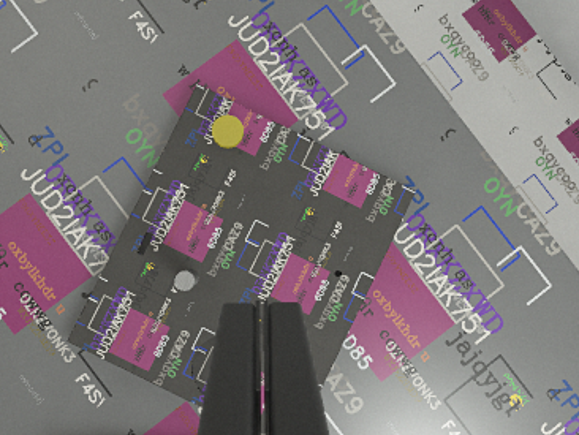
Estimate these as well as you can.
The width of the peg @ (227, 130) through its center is 2 centimeters.
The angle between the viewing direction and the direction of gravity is 4 deg.
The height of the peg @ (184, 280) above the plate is 5 centimeters.
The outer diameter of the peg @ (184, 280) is 1 centimeter.
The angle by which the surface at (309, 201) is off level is 0 deg.
